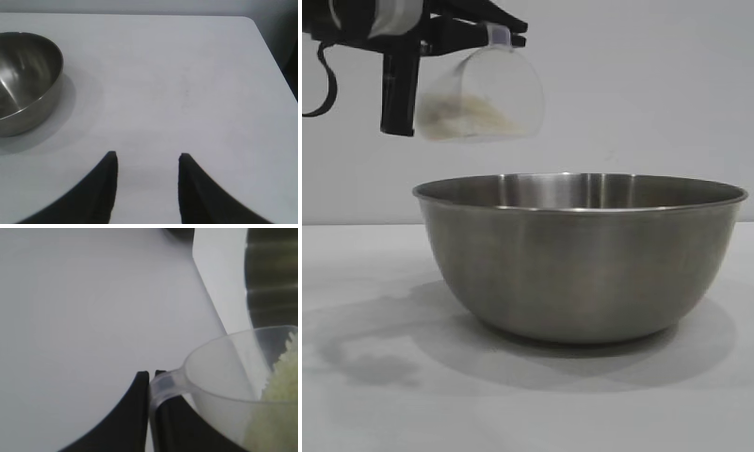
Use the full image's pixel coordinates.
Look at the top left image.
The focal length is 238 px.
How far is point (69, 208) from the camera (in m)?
0.07
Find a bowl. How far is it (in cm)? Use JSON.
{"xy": [27, 89], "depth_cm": 28.5}
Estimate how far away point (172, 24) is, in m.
0.39
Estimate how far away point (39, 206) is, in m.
0.21
